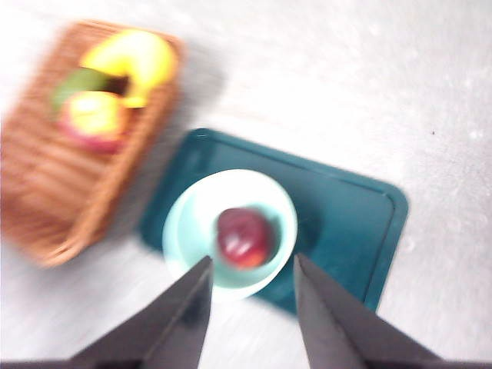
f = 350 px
Q1. Find the left/right offset of the bowl @ [190, 228] relative to the tips of the gripper.
A1. 6.1 cm to the left.

Q2. The basket @ [62, 188], relative to the gripper: left side or right side?
A2. My answer: left.

Q3. Please identify which of the plum @ [244, 234] and the tray @ [350, 213] is closest to the gripper fingertips.
A3. The plum.

Q4. how far in front of the tool tip is the basket @ [62, 188], along the approach
A4. 29.9 cm or so.

